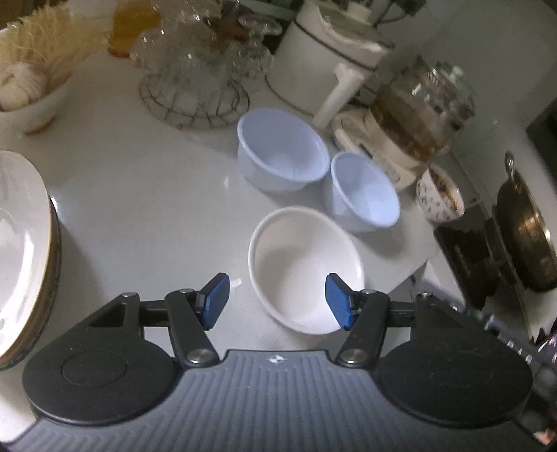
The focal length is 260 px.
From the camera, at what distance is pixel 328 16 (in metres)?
0.301

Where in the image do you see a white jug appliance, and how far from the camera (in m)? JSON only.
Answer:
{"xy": [324, 63], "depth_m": 0.349}

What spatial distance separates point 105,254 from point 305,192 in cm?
24.7

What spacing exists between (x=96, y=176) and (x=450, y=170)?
0.859 m

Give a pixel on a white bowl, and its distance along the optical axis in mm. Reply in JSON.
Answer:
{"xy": [303, 268], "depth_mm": 268}

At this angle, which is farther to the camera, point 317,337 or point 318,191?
point 318,191

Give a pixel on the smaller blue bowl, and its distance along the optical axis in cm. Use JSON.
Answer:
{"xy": [366, 193], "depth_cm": 38.5}

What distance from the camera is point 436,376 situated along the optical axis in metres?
0.046

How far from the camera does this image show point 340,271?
10.21 inches

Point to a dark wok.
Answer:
[526,236]

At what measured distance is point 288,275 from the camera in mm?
256

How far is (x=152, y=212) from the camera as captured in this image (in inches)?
9.21

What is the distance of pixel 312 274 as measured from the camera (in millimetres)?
268

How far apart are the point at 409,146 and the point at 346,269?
0.277 meters

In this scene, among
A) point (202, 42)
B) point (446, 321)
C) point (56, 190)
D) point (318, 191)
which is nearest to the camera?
point (446, 321)

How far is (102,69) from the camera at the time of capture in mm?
289

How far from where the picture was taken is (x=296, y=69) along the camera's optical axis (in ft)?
1.241

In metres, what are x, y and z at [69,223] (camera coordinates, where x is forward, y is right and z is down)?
(0.186, -0.195, 0.004)

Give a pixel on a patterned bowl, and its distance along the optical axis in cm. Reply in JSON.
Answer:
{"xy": [440, 198], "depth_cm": 39.5}

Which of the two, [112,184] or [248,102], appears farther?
[248,102]

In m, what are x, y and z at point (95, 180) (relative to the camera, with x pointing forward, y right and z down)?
(0.218, -0.188, -0.040)

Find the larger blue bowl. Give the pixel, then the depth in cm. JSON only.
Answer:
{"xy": [282, 153], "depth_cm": 34.7}

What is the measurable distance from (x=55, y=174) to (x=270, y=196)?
0.252 metres
